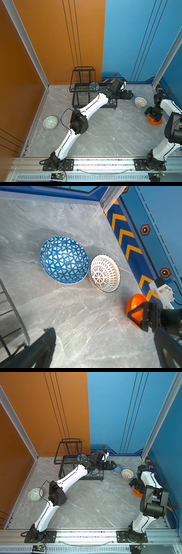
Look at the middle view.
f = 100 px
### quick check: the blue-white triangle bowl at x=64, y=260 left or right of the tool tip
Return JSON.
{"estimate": "left"}

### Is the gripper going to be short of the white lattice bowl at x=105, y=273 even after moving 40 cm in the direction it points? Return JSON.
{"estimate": false}

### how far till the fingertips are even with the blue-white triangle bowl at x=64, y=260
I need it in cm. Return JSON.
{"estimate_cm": 22.0}

